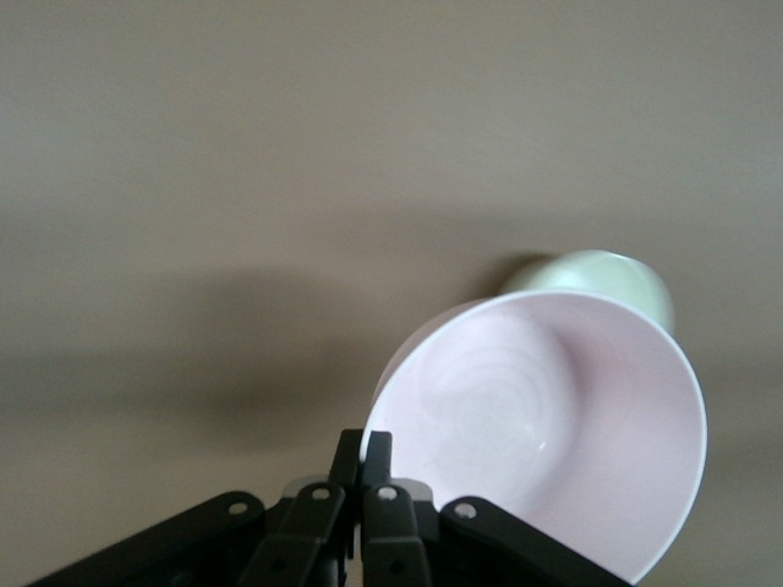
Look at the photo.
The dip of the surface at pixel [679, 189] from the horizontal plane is 0°.
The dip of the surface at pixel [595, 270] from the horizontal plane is 7°.
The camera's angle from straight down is 18°.
